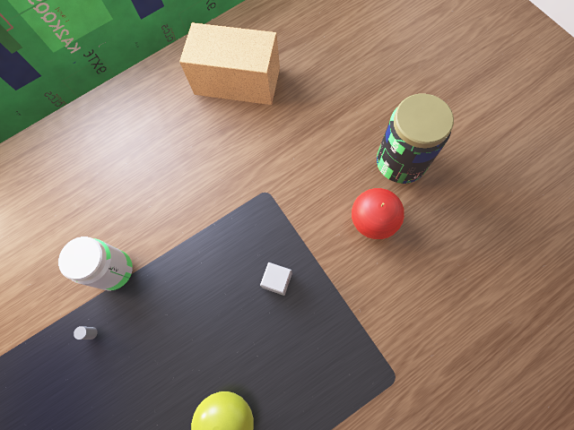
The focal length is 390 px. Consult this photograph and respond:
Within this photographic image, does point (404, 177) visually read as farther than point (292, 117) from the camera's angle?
No

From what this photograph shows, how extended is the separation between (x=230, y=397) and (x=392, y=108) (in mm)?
502

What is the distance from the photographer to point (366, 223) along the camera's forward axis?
1.775 feet

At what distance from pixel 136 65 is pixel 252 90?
23.5 cm

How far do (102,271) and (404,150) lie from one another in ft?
1.403

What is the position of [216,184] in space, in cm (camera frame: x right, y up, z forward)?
(-11.3, 4.8, 63.0)

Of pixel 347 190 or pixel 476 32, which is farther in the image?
pixel 476 32

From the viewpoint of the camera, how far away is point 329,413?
20.55 inches

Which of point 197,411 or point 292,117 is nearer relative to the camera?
point 197,411

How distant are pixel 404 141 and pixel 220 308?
0.345 metres

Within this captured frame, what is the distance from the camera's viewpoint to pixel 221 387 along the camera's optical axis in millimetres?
538

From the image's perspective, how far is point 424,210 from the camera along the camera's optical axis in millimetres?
602

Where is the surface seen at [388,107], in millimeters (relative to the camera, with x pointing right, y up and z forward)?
(170, 179, 658)

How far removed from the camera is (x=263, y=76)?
59.9cm

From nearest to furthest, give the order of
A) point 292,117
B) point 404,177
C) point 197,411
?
point 197,411
point 404,177
point 292,117

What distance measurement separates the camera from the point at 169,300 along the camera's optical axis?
22.71 inches

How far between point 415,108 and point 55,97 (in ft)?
2.229

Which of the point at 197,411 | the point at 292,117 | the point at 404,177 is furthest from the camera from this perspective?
the point at 292,117

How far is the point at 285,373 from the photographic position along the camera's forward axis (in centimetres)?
54.0

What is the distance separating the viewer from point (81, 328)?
54.0 centimetres

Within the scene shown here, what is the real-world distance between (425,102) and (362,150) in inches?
5.72

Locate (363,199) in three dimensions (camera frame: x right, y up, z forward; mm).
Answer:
(107, 22, 549)

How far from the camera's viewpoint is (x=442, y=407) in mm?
519
